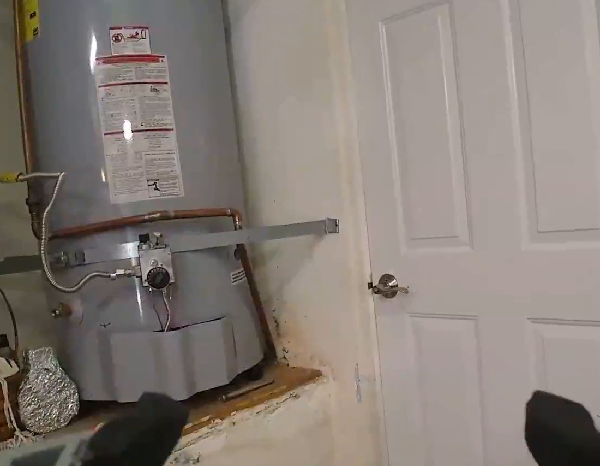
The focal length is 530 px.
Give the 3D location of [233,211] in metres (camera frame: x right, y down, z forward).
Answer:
(-0.189, -0.066, 1.535)

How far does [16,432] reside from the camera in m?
1.255

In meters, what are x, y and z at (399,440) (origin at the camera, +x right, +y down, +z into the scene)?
(0.295, 0.618, 1.523)

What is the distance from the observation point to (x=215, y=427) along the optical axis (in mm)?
1335

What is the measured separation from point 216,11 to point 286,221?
685 mm

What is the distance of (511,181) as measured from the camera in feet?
4.022

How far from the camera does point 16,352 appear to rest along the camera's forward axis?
140.5 cm

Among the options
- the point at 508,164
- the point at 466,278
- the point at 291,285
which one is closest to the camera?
the point at 508,164

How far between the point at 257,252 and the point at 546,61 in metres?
1.083

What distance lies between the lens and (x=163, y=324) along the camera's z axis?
4.565 ft

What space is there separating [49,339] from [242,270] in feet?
2.037

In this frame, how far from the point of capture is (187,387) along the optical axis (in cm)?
140.2

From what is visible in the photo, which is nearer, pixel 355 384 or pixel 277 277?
pixel 355 384

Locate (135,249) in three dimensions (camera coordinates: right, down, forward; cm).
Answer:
(-42.1, 3.7, 137.0)

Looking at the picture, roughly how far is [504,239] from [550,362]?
315mm

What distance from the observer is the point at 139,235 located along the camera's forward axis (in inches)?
54.26

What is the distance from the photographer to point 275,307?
5.932 ft

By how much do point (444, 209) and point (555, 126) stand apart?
344 mm

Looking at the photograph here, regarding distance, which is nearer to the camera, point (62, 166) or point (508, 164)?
point (508, 164)

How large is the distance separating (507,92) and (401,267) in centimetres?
53.9

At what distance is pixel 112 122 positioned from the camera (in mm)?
1419

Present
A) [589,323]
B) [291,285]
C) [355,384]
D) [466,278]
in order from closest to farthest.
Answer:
1. [589,323]
2. [466,278]
3. [355,384]
4. [291,285]
